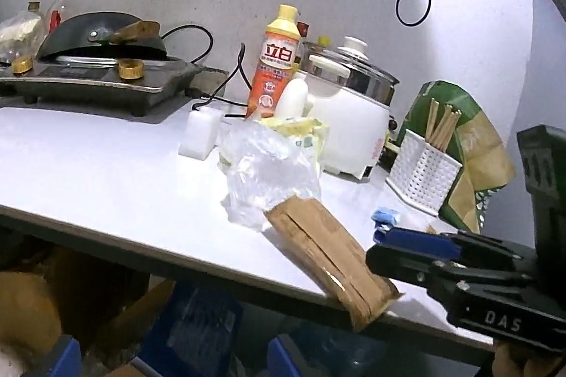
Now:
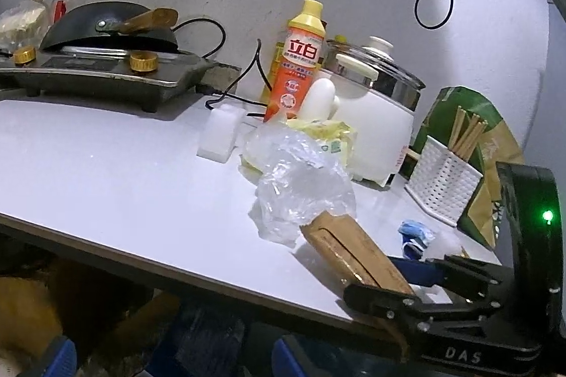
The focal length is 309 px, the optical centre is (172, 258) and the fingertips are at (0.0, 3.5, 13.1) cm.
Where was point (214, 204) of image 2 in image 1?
[195, 195]
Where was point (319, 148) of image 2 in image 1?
[292, 143]
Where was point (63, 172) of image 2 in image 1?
[58, 171]
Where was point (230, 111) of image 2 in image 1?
[207, 112]
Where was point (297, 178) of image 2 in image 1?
[262, 168]
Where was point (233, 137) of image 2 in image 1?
[211, 136]
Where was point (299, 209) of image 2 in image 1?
[266, 196]
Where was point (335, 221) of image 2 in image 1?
[298, 204]
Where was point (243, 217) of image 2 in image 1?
[216, 205]
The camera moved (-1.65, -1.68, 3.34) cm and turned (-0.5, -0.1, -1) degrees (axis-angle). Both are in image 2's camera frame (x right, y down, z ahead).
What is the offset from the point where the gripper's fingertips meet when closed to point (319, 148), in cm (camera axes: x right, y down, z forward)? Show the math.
In image 1: (292, 143)
Lens distortion: too large to triangulate
Depth ≈ 23.0 cm
Right of the camera ≈ 12.6 cm
Down from the camera ≈ -9.5 cm
From the fingertips = (right, down, depth) - fingertips = (12.6, -9.5, 23.0) - (0.0, 3.5, 13.1) = (12.6, -13.0, 9.9) cm
Is that point where the fingertips would close? no
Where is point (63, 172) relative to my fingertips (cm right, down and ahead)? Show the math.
In image 1: (58, 171)
Lens distortion: small
Corrected for the turn = (58, 171) rotated by (0.5, 0.1, 1) degrees = (60, 166)
Disparity in y = 166 - 172 = -6 px, too small to triangulate
Depth ≈ 25.7 cm
Right of the camera ≈ -9.7 cm
Down from the camera ≈ -7.7 cm
From the fingertips = (right, down, depth) - fingertips = (-9.7, -7.7, 25.7) - (0.0, 3.5, 13.1) = (-9.7, -11.2, 12.6) cm
Is that point where the fingertips would close? no
